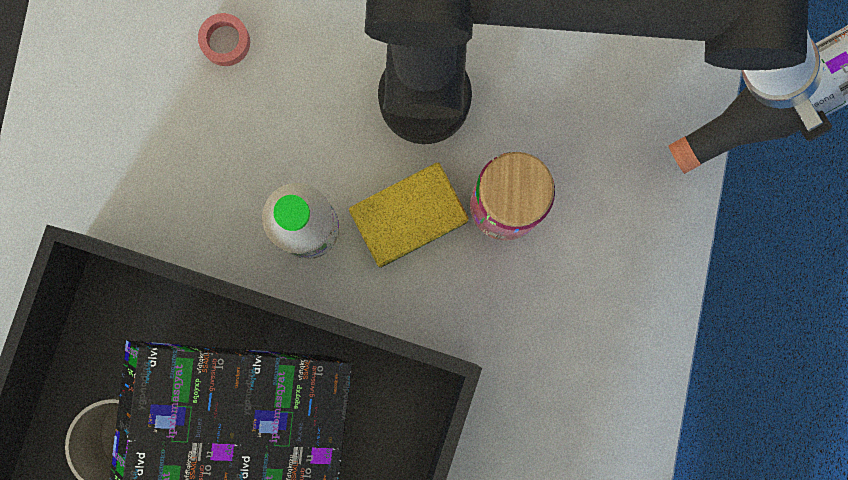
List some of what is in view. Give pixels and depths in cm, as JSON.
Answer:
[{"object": "bottle", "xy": [300, 221], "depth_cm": 100.9}, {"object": "sponge", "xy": [408, 214], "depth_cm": 113.9}]

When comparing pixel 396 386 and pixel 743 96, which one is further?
pixel 396 386

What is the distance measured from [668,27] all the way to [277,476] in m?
0.507

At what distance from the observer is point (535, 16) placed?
77.0cm

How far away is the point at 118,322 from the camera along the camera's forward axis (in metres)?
1.156

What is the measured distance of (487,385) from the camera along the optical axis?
1156 mm

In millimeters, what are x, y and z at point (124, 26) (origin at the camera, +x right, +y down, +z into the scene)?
(-295, -210, 1180)

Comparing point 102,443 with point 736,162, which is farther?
point 736,162

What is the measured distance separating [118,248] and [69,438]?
0.557ft

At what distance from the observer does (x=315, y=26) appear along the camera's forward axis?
1181 millimetres

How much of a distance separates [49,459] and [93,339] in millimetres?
121

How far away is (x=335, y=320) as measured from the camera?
1040 millimetres

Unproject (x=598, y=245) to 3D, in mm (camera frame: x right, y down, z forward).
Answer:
(170, 5, 1166)

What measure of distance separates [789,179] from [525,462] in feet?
2.059

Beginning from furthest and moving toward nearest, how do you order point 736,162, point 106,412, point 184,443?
point 736,162 → point 106,412 → point 184,443

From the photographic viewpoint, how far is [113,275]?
3.803 ft

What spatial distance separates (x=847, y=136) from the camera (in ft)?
4.461

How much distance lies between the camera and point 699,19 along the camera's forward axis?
2.602ft
